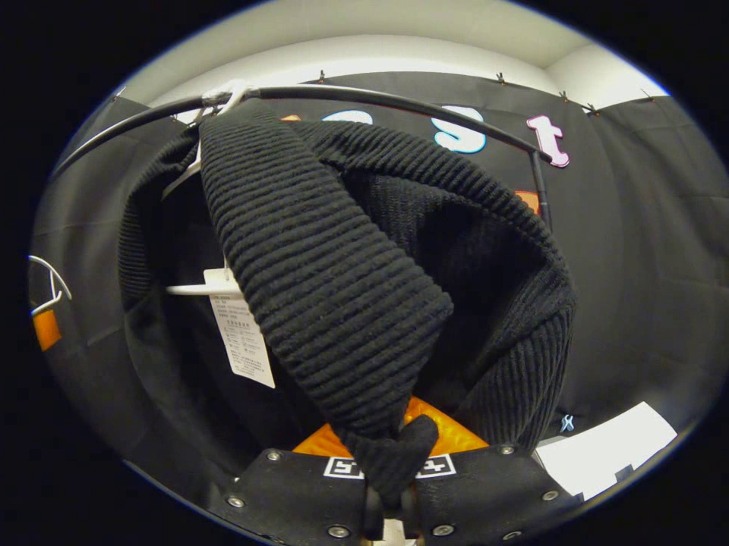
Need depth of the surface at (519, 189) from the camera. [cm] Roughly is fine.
68 centimetres.
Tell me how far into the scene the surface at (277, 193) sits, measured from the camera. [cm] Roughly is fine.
6 centimetres.
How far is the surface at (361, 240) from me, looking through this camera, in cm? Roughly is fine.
7 centimetres.
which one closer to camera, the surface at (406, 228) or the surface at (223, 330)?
The surface at (406, 228).
